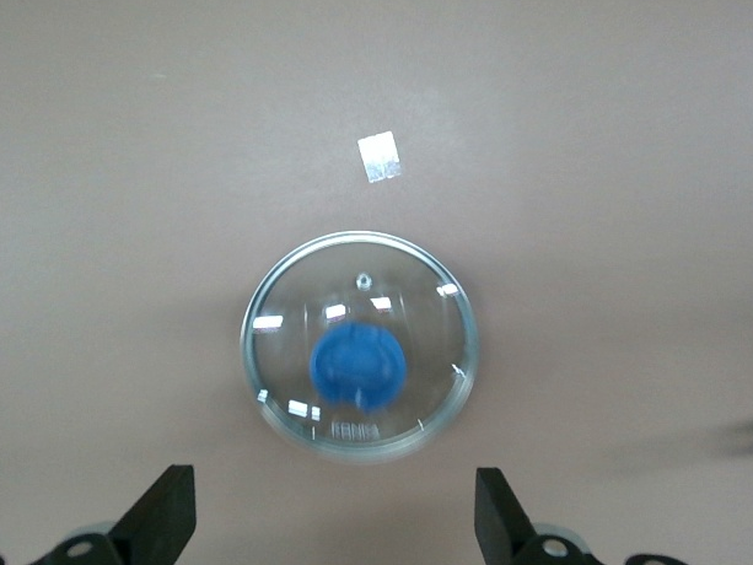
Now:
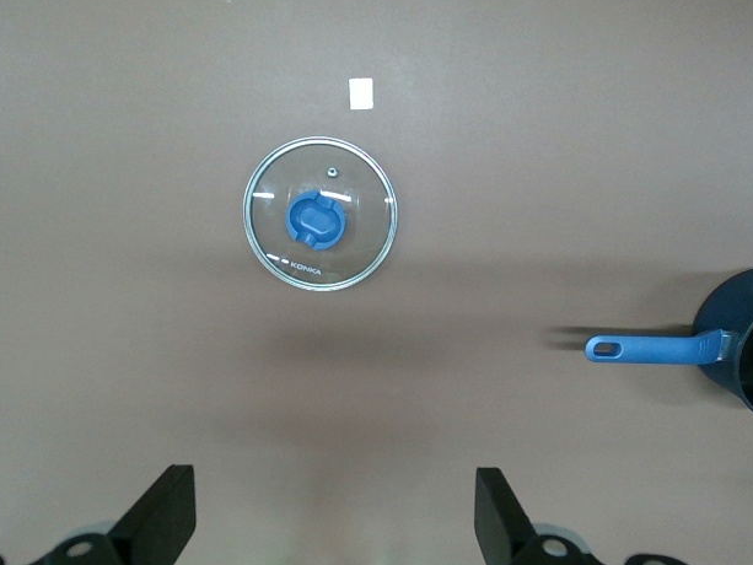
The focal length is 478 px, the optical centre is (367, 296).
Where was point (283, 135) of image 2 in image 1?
[278, 244]
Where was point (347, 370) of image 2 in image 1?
[443, 551]
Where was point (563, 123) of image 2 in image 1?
[689, 127]
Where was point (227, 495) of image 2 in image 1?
out of view
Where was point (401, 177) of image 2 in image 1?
[464, 262]
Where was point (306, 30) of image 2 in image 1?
[279, 86]
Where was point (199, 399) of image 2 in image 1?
out of view
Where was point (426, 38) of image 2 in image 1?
[459, 55]
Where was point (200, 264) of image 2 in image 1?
[200, 451]
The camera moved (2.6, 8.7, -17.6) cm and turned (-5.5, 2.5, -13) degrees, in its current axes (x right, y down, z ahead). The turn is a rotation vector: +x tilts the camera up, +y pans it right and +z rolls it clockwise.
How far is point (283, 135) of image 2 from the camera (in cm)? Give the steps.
Match in image 1: (278, 244)
Lens distortion: small
With the camera's turn undone = (278, 244) rotated by (5.5, -2.5, 13) degrees = (274, 175)
Parallax in y = 175 − 135 = 40 px
Pixels from centre = 175 − 296 = -121 px
Depth = (focal length × move down − pixels from centre × move ahead) / parallax = (478 × 8.7 − (-121) × (-17.6)) / 40 = (4158.6 − 2129.6) / 40 = 2029 / 40 = 50.7 cm
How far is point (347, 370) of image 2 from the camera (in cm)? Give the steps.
Match in image 1: (443, 551)
Lens distortion: small
With the camera's turn undone = (443, 551) rotated by (5.5, -2.5, 13) degrees = (368, 502)
Parallax in y = 502 − 370 = 132 px
Pixels from centre = 502 − 296 = 206 px
Depth = (focal length × move down − pixels from centre × move ahead) / parallax = (478 × 8.7 − 206 × (-17.6)) / 132 = (4158.6 − (-3625.6)) / 132 = 7784.2 / 132 = 59.0 cm
